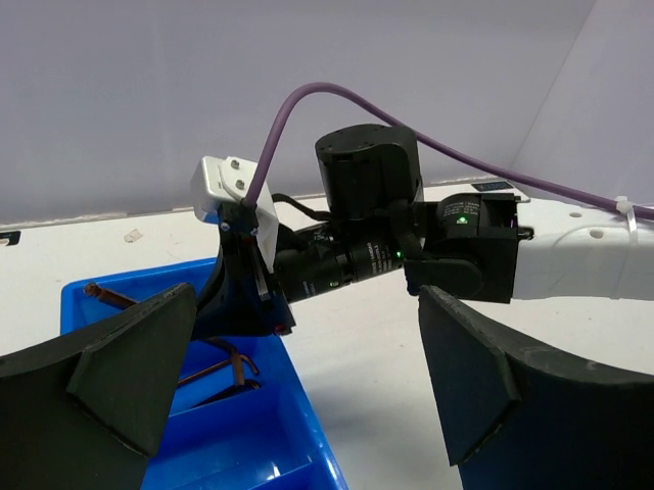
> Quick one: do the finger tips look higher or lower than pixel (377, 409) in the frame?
higher
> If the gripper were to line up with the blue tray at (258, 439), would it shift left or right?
left
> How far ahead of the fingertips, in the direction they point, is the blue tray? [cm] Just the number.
2.6
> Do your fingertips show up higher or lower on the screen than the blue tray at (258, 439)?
higher
